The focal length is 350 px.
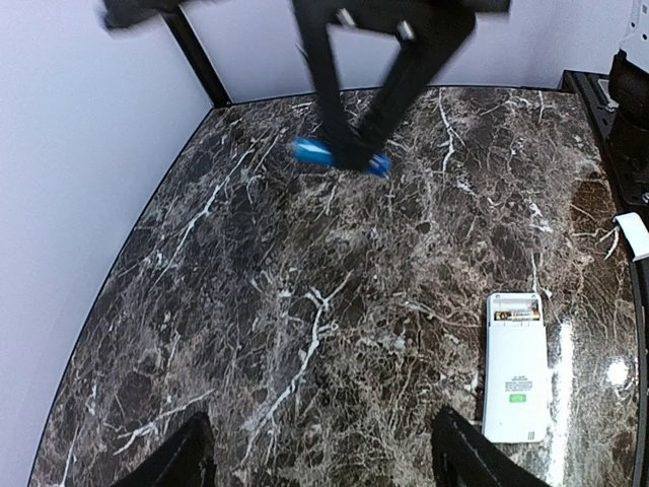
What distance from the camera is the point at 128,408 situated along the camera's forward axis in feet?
1.159

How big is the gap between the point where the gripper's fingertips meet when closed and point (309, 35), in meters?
0.124

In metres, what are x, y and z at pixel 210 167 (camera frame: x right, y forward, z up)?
(-0.181, 0.567, 0.131)

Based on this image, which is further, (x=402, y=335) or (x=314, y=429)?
(x=402, y=335)

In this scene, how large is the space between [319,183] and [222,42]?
1.421ft

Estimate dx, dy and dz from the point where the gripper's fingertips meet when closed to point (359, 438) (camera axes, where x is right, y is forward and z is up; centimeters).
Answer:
(3.6, 18.1, -11.7)

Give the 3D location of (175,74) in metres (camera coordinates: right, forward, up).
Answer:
(-0.293, 0.628, 0.355)

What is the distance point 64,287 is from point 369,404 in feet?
1.573

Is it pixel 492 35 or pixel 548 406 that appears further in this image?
pixel 492 35

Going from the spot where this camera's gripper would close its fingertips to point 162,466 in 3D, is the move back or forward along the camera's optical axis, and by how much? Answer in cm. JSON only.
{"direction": "back", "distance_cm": 3.0}

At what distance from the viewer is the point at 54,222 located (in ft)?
1.406

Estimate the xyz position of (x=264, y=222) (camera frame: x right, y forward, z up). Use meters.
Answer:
(-0.068, 0.454, 0.029)

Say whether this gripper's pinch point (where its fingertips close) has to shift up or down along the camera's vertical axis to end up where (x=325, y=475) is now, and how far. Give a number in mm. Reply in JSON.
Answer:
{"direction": "down", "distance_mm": 149}

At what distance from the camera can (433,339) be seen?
0.304 meters

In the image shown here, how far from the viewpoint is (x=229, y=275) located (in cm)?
42.0

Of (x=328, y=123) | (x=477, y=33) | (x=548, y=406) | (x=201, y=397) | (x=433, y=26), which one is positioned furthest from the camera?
(x=477, y=33)

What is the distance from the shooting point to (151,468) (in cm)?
6.1

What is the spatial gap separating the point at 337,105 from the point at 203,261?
14.70 inches

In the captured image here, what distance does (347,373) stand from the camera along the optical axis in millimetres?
311

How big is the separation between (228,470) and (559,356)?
330 mm

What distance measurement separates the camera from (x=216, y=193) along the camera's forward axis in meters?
0.520

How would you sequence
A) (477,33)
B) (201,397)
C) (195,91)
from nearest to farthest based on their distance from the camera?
(201,397)
(477,33)
(195,91)

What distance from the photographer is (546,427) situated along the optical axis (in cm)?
21.1

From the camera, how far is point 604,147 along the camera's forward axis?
344 millimetres

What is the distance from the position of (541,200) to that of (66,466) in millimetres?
702

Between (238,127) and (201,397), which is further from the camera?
(238,127)

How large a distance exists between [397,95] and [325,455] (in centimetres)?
28.9
